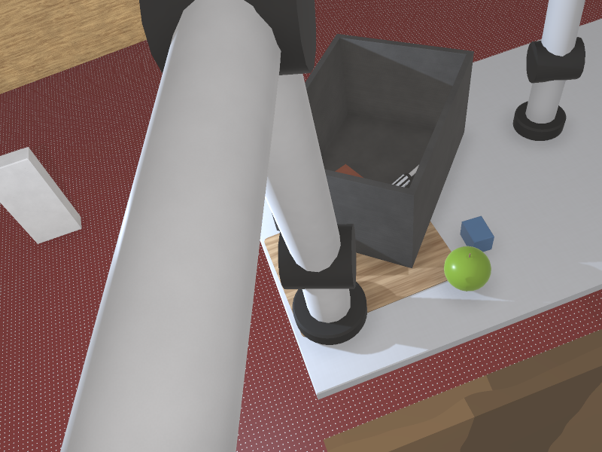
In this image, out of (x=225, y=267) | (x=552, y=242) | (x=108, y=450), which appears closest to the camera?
(x=108, y=450)

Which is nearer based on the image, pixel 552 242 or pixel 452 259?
pixel 452 259

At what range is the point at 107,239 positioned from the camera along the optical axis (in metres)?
2.380

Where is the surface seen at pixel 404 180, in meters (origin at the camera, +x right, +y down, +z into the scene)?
(0.224, -0.099, 1.169)

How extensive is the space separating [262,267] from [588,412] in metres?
1.791

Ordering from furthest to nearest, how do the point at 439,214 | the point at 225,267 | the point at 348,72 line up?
the point at 348,72 → the point at 439,214 → the point at 225,267

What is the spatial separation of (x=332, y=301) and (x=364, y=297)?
0.334 feet

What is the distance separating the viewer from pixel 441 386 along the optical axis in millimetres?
1772

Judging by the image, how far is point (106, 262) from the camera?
2.300 meters

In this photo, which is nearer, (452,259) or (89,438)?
(89,438)

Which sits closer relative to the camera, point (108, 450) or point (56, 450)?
point (108, 450)

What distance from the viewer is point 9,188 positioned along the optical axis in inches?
84.97

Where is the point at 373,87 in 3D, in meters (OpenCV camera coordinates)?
(0.169, -0.323, 1.257)

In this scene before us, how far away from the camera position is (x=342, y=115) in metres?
1.329

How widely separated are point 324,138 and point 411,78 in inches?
9.21

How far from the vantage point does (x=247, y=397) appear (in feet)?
6.054

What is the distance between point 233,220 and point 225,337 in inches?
2.57

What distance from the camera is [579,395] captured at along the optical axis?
1.193 ft

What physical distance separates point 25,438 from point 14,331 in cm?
46.0

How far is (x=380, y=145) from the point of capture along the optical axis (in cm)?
127.4

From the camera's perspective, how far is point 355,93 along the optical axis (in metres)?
1.295

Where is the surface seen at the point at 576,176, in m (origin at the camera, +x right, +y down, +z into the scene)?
(0.581, -0.104, 1.141)

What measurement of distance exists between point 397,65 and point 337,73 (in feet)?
0.449
